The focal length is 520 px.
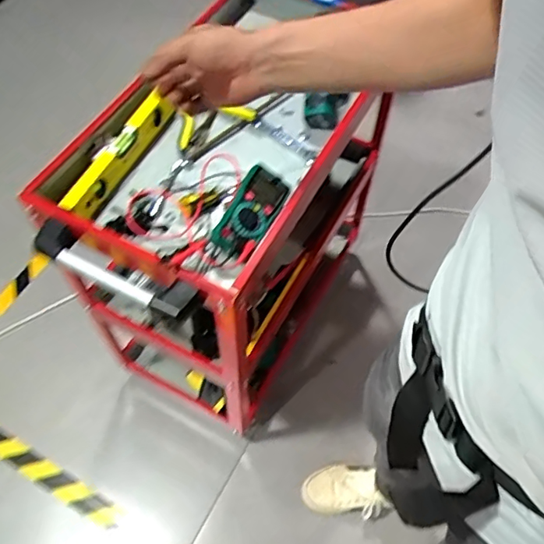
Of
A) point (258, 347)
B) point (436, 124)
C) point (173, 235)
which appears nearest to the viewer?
point (173, 235)

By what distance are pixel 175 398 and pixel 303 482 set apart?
0.377m

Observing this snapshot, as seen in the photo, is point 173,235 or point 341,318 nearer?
point 173,235

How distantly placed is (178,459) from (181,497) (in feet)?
0.326

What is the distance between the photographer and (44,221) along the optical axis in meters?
0.762

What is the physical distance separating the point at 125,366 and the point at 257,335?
47.4cm

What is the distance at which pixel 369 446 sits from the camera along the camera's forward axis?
1.262 meters

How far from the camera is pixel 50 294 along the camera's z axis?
1443mm

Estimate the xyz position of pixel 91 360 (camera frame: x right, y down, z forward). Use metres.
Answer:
(-0.484, 0.237, 1.399)

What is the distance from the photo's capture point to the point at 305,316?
1.291m

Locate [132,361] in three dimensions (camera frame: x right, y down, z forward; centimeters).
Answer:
(-34.2, 22.0, 128.3)

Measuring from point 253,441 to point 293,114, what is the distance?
0.770 meters

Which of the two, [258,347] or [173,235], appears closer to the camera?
[173,235]

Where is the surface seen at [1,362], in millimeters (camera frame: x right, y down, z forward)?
(-703, 234, 1358)

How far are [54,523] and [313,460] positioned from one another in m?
0.621

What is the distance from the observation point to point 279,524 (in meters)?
1.174

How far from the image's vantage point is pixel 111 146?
0.799m

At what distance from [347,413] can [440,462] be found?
878 mm

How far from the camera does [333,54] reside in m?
0.482

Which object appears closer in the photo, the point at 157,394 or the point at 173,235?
the point at 173,235

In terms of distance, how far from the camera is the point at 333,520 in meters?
1.155

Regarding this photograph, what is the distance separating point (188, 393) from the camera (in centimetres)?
133.6

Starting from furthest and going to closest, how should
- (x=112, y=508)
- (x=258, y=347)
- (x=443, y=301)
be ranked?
1. (x=112, y=508)
2. (x=258, y=347)
3. (x=443, y=301)
